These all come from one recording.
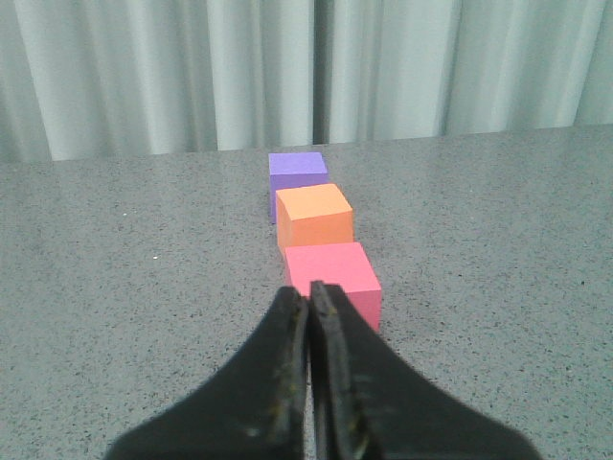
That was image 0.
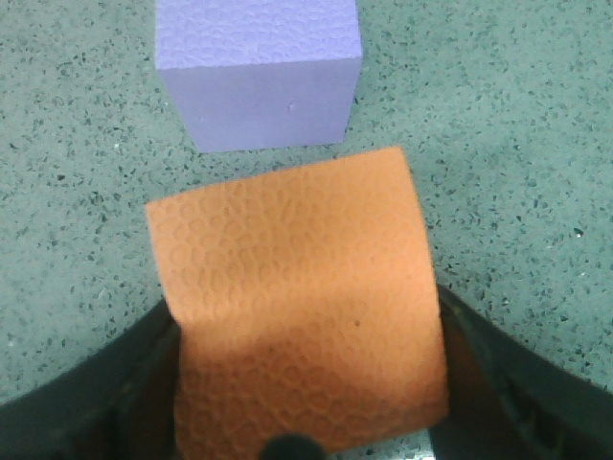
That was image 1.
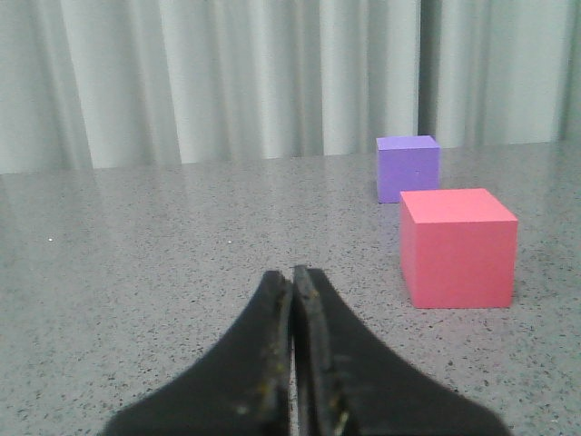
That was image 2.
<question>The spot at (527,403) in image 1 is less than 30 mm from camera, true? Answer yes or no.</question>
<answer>No</answer>
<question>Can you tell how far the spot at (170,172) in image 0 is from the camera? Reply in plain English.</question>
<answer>It's 632 mm away.</answer>
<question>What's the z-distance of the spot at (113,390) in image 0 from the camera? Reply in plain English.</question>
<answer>Maybe 318 mm.</answer>
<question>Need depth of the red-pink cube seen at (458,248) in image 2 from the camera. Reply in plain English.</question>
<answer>275 mm from the camera.</answer>
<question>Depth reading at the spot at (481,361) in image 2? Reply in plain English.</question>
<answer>Its depth is about 241 mm.</answer>
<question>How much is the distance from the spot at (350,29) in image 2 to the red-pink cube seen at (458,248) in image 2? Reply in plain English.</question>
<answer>I get 472 mm.</answer>
